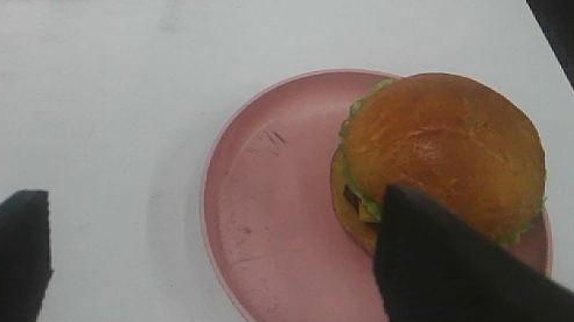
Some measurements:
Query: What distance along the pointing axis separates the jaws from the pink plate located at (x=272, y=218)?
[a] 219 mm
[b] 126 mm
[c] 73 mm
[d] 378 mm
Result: a
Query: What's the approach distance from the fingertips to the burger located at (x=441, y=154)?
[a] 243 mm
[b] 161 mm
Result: b
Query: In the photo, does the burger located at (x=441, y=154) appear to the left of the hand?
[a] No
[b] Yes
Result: a
